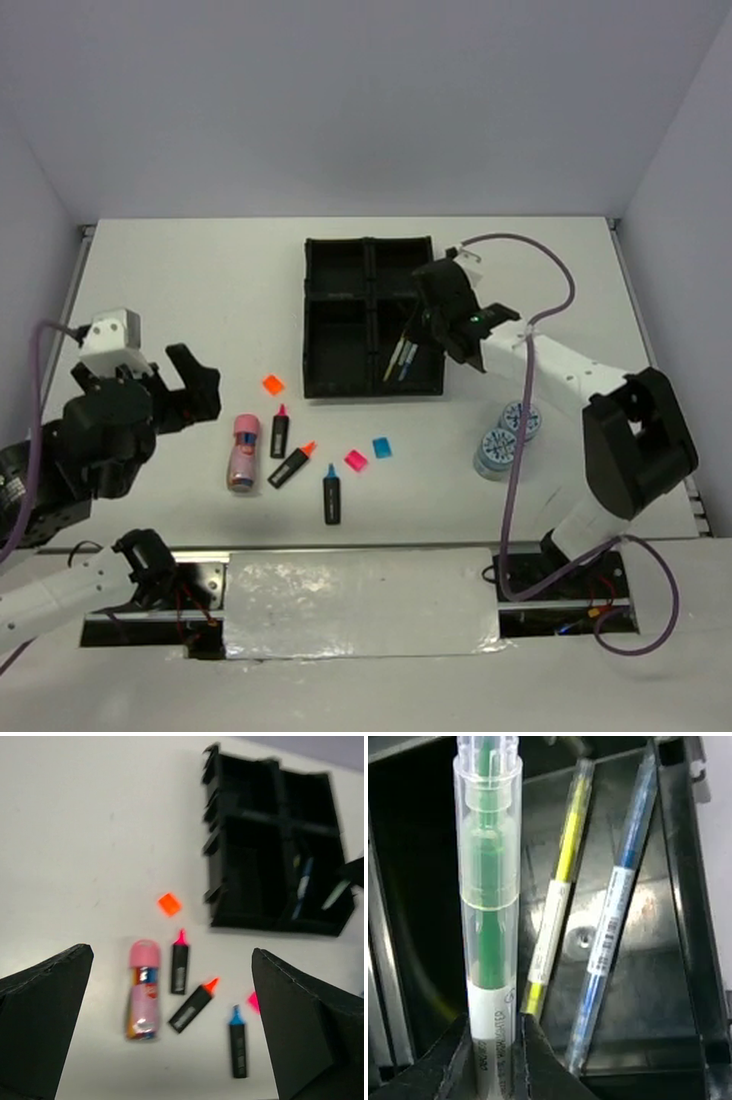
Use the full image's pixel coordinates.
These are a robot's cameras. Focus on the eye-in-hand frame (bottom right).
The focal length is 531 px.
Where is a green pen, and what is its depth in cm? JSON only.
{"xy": [489, 910], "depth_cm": 10.1}
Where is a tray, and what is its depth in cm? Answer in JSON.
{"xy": [371, 895], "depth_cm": 19.6}
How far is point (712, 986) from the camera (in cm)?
15.6
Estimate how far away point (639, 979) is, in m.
0.24
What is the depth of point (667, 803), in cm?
15.3
